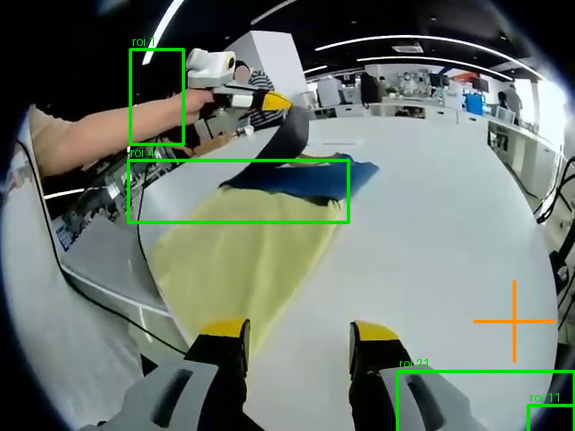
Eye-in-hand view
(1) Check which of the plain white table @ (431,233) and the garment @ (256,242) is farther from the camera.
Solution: The garment.
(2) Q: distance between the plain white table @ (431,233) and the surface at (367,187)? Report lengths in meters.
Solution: 0.134 m.
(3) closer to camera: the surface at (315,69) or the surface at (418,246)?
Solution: The surface at (418,246).
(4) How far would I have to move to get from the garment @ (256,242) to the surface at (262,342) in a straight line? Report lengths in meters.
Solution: 0.131 m.
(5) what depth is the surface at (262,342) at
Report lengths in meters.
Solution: 0.132 m.
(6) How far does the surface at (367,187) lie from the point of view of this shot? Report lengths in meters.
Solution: 0.277 m.
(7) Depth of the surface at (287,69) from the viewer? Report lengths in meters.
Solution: 2.369 m.
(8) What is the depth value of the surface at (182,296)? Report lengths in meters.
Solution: 0.192 m.
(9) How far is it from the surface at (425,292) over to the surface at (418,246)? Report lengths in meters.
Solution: 0.055 m.
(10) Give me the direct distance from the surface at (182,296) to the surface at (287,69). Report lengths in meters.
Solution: 3.584 m.
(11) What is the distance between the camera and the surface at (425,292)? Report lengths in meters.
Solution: 0.125 m.
